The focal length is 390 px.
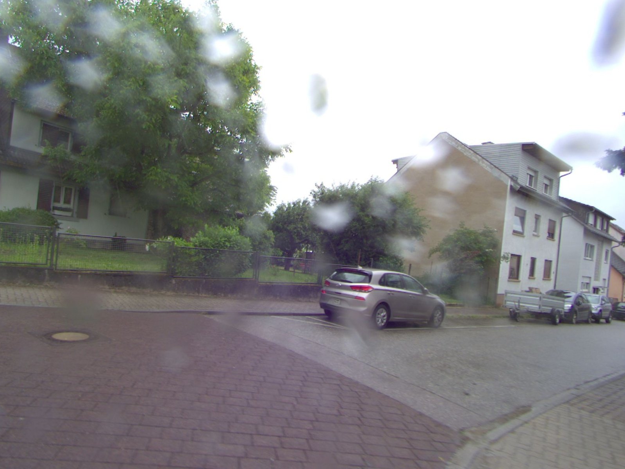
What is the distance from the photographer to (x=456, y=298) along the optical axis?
2125 centimetres

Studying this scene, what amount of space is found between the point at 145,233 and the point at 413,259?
17521mm

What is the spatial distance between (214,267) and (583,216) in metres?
35.8

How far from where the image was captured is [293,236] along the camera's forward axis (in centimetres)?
3131

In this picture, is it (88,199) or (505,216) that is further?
(505,216)

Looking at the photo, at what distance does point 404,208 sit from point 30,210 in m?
16.7

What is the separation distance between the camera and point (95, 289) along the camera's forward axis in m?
8.38

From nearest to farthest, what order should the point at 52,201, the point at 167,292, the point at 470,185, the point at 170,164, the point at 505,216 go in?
the point at 167,292 < the point at 170,164 < the point at 52,201 < the point at 505,216 < the point at 470,185

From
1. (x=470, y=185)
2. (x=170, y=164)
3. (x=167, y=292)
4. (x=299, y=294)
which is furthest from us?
(x=470, y=185)

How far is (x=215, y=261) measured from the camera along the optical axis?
10.8 m

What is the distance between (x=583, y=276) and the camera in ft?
111

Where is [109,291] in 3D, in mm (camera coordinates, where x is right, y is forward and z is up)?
(-4575, 8478, -1245)

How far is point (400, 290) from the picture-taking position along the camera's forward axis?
394 inches

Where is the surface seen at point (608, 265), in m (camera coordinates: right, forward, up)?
(29.47, 39.70, -3.01)

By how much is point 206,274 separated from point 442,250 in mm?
15691

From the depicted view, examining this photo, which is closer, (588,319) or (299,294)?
(299,294)

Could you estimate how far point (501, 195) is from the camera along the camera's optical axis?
76.1 ft

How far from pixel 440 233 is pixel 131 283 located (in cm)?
2113

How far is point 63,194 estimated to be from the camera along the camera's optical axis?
57.7 ft

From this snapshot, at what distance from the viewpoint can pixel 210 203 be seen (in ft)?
61.0

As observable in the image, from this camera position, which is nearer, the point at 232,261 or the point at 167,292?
the point at 167,292

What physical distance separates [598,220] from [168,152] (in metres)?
38.1

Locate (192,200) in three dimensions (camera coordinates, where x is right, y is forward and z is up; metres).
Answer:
(-4.76, 15.07, 1.30)
